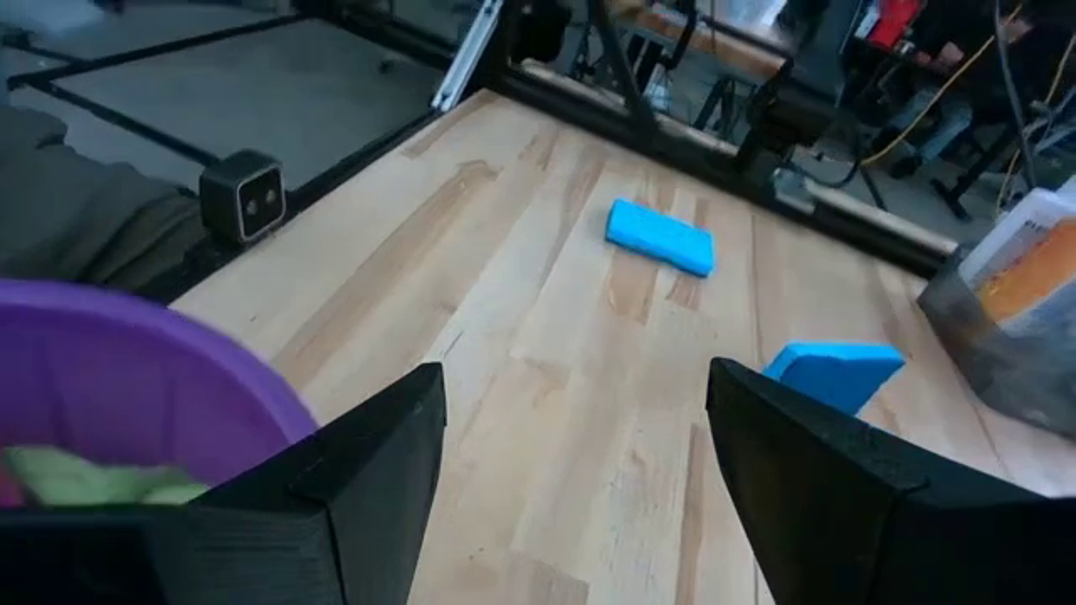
Which way does the blue sponge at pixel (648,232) need to move relative to the camera to reach the purple bucket at pixel (131,389), farther or closer? -> Closer
which way does the blue sponge need to move to get to the purple bucket at pixel (131,389)? left or right? -> Left
The blue sponge stays where it is. Does the purple bucket at pixel (131,389) need to move up or down in the image to get there? -> Up
